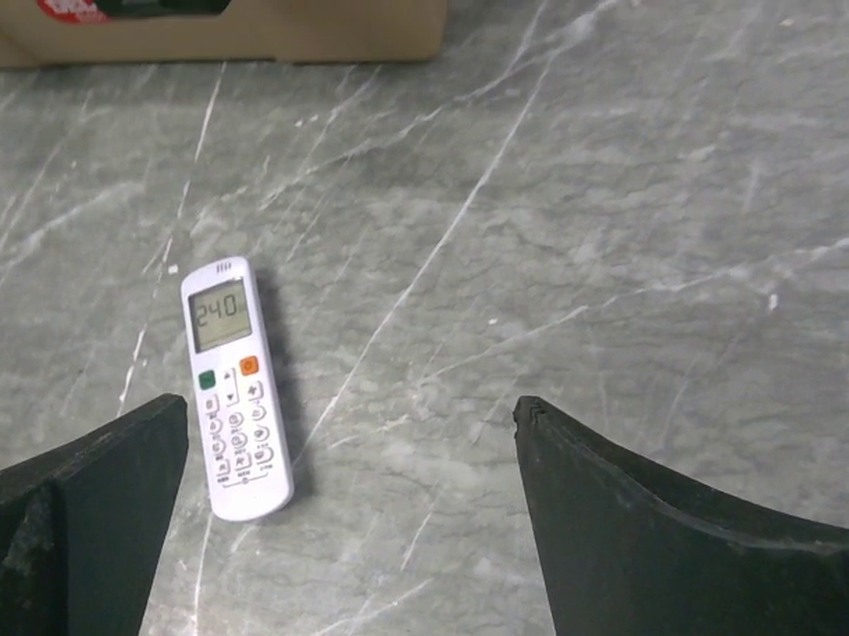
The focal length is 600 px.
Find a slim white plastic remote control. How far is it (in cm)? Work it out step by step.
Pixel: (248, 458)
Endpoints: (216, 261), (256, 518)
Size in pixels = √((256 − 216)² + (518 − 261)²) = 260 px
Physical size ≈ 14.4 cm
Distance = focal length × physical size / size in pixels = 600 × 14.4 / 260 = 33.2 cm
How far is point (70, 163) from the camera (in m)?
0.429
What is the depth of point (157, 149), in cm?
40.9
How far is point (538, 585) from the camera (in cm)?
27.8
